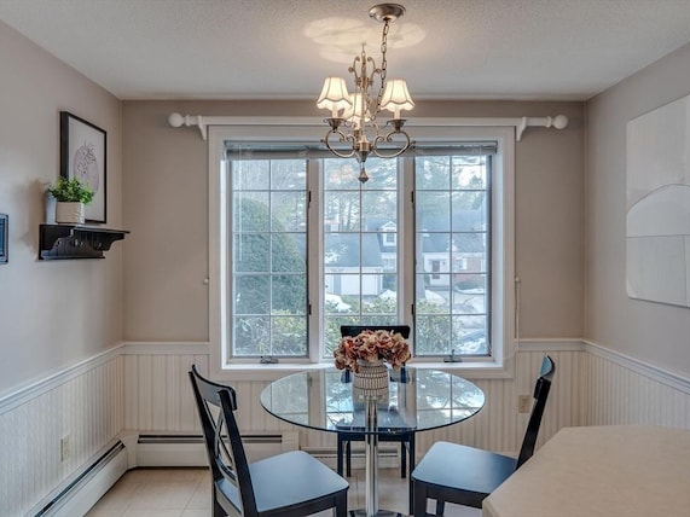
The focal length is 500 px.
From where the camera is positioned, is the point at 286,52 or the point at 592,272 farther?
the point at 592,272

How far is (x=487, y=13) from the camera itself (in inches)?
78.9

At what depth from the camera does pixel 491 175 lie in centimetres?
334

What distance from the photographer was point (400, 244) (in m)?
3.31

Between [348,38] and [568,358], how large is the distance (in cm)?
236

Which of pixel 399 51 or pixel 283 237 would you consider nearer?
pixel 399 51

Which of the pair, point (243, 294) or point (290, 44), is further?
point (243, 294)

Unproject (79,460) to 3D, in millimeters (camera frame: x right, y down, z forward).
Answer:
(-1409, 1073, 2677)

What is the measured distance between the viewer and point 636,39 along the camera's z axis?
7.39 feet

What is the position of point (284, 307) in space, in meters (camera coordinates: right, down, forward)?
(-0.40, 0.32, 3.34)

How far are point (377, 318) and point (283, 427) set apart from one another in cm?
92

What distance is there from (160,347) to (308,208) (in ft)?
4.25

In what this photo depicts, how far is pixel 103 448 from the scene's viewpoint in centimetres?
293

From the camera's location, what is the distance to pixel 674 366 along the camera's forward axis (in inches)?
94.1

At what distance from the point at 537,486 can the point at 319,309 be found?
2.36m

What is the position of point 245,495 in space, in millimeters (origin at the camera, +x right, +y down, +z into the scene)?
(-356, 853, 1809)

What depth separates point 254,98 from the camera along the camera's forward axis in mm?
3140

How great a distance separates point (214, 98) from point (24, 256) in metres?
1.48

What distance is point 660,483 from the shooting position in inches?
41.2

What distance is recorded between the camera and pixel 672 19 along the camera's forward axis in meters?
2.05

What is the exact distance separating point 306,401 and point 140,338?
1493 millimetres
